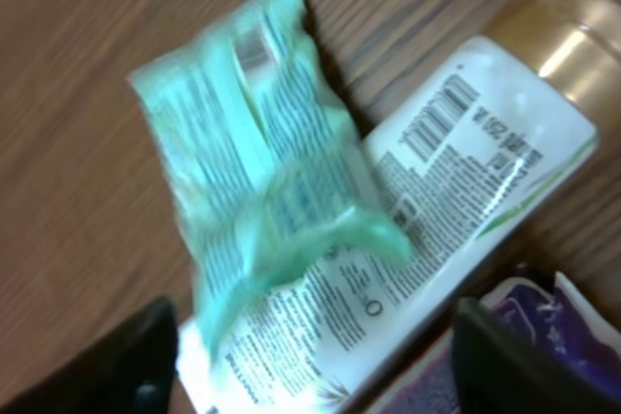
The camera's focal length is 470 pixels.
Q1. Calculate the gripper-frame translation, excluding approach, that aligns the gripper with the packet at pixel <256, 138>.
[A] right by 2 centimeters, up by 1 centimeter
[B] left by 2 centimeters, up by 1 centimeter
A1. B

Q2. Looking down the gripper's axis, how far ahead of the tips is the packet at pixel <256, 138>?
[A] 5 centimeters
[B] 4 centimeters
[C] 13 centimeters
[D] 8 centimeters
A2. D

